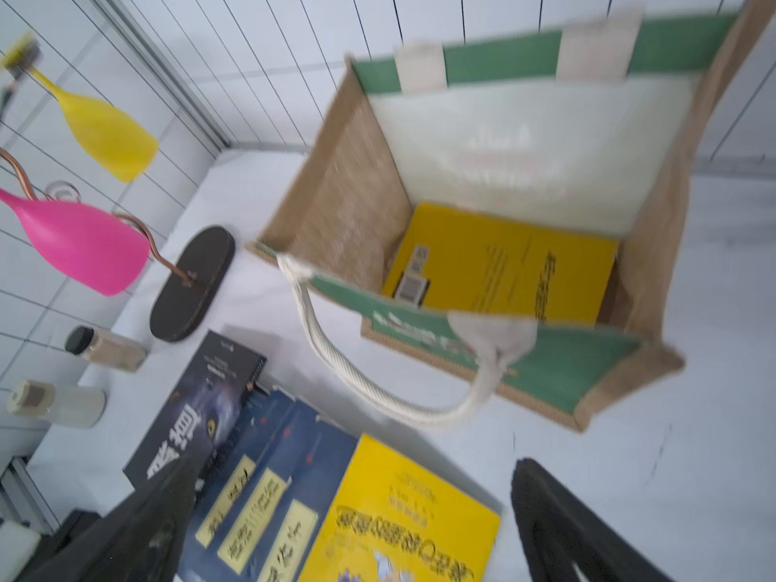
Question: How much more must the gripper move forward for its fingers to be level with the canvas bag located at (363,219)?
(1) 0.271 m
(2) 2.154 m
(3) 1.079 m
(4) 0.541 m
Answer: (1)

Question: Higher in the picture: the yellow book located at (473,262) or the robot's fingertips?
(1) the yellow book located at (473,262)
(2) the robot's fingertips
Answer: (1)

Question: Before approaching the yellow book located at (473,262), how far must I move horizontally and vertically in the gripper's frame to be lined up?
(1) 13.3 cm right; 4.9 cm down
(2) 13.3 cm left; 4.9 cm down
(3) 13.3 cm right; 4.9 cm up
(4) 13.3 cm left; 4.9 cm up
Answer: (1)

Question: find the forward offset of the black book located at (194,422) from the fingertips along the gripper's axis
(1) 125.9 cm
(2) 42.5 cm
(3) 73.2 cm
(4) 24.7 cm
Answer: (4)

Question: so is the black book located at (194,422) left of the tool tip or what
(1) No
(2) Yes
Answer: (2)

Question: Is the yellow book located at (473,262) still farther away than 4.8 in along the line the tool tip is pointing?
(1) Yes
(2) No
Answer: (1)

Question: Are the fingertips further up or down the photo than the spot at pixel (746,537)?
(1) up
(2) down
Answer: (1)

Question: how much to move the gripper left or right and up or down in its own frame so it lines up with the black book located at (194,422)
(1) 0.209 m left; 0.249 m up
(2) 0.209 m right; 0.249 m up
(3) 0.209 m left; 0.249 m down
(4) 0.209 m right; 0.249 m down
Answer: (3)

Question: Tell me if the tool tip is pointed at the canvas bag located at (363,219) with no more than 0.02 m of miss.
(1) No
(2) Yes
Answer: (2)

